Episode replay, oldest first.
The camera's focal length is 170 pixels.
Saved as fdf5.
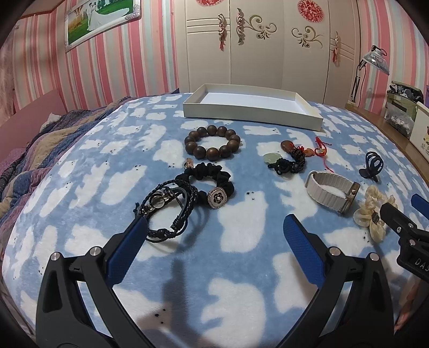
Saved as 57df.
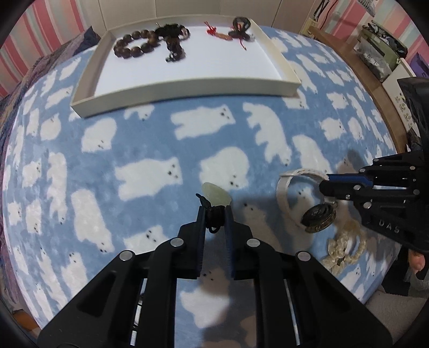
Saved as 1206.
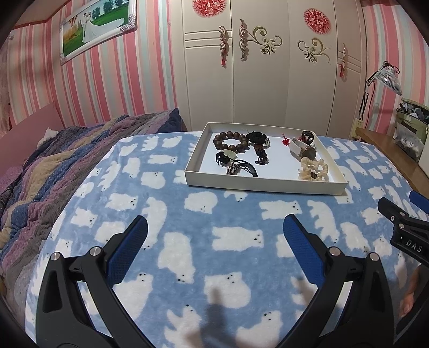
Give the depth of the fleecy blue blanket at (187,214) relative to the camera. From the lens, the fleecy blue blanket at (187,214) is about 26.6 centimetres away.
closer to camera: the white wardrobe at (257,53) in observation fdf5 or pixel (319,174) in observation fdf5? Checking the white wardrobe at (257,53) in observation fdf5 against pixel (319,174) in observation fdf5, the one with less depth is pixel (319,174) in observation fdf5.
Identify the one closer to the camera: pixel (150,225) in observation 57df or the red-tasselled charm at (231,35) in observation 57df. In the comparison between pixel (150,225) in observation 57df and the red-tasselled charm at (231,35) in observation 57df, the closer to the camera is pixel (150,225) in observation 57df.
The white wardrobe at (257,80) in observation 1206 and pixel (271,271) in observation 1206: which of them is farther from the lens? Of the pair the white wardrobe at (257,80) in observation 1206 and pixel (271,271) in observation 1206, the one farther out is the white wardrobe at (257,80) in observation 1206.
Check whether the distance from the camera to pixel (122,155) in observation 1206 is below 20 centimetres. No
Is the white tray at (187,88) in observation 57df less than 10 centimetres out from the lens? No
